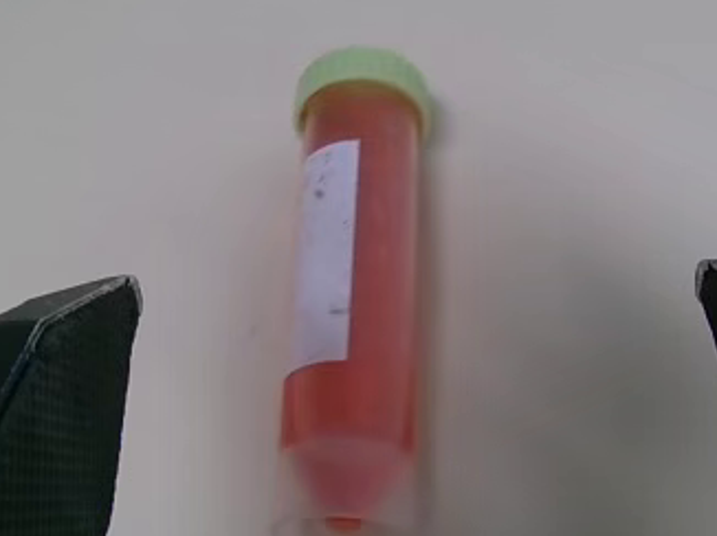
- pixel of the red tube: (361, 269)
